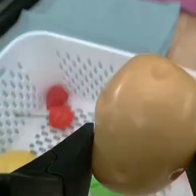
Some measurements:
The estimated depth of the spot at pixel <11, 170> from the camera is 7.0 inches.
Measured from the camera, the potato @ <148, 132> is 2.7 inches away.
The Euclidean distance from the spot at pixel <192, 144> to the potato @ <148, 132> measures 0.7 inches.
The spot at pixel <111, 129> and the spot at pixel <94, 9> are 12.7 inches apart.
The spot at pixel <101, 146> has a depth from the camera of 3.2 inches.
In this image, the depth of the spot at pixel <111, 129> is roughly 3.0 inches.
Between the spot at pixel <61, 18> and the spot at pixel <161, 152>, the one that comes first in depth is the spot at pixel <161, 152>.
